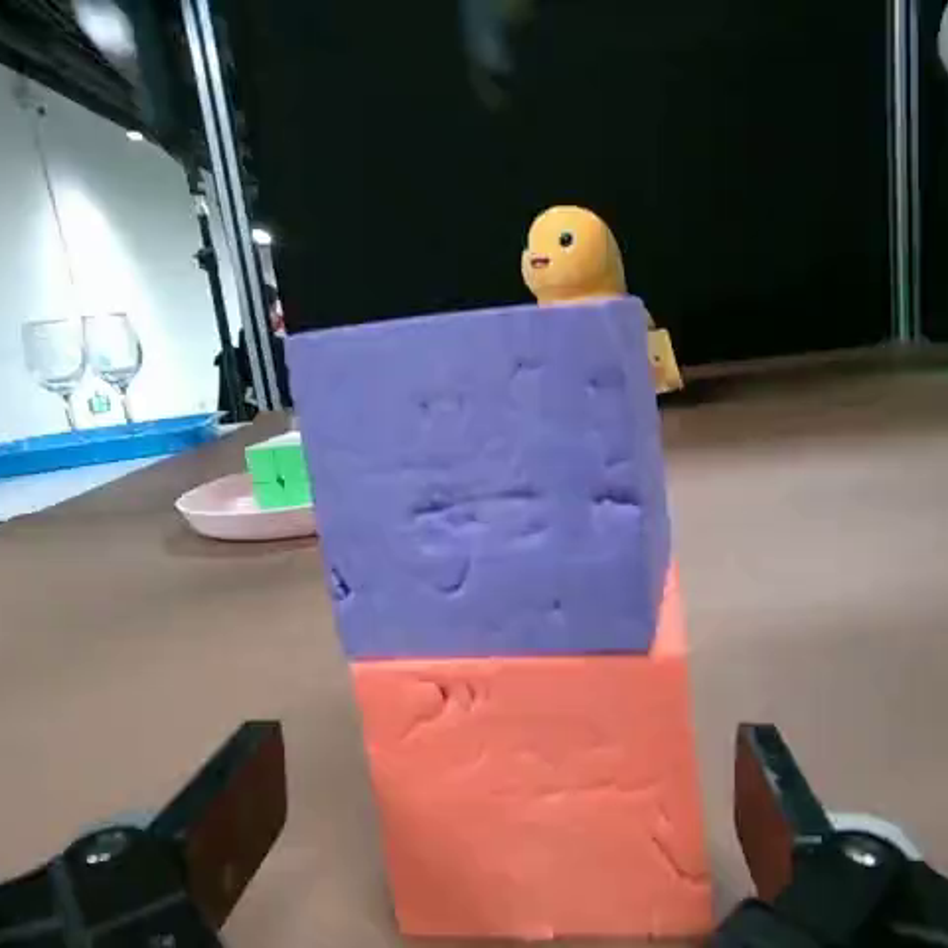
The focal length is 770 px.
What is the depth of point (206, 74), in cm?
123.2
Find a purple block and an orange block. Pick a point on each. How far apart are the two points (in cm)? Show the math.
Purple block: pixel (484, 484), depth ≈ 13.1 cm
Orange block: pixel (524, 818), depth ≈ 14.5 cm
Gap in the image plane ≈ 6.4 cm
Depth gap = 14.5 − 13.1 = 1.4 cm
Distance = √(gap in the image plane² + depth gap²) = √(6.4² + 1.4²) = 6.6 cm
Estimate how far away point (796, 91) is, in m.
1.300
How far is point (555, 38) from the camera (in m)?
1.266
